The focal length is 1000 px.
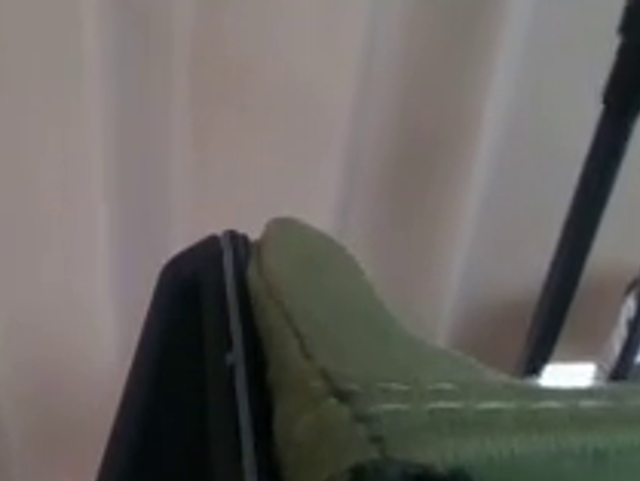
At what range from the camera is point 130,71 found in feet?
2.50

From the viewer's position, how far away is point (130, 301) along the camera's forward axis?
890 millimetres

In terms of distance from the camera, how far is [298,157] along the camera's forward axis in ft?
2.96

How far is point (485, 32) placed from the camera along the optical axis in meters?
0.93

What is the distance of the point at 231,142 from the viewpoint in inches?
33.72

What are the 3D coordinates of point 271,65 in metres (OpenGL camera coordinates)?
(-0.044, 0.143, -0.830)

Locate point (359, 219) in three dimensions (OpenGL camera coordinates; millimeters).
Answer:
(34, 20, -993)

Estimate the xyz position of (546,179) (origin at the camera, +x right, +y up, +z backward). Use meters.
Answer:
(0.233, 0.063, -1.098)

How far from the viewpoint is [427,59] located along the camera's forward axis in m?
0.92

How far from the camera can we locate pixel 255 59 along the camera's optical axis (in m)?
0.82

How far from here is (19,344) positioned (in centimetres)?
86.0

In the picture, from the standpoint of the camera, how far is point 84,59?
72.7 centimetres
